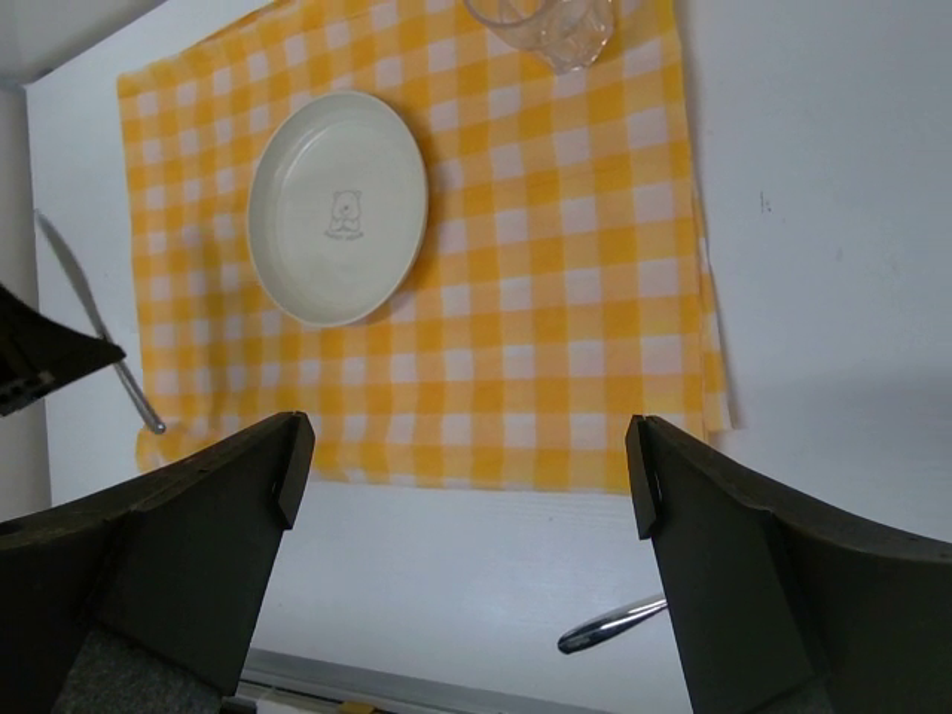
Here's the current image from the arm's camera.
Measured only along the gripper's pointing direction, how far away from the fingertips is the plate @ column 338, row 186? 0.358 m
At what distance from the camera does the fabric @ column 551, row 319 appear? 0.419 m
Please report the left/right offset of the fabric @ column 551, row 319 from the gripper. right 0.049 m
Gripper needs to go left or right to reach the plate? left
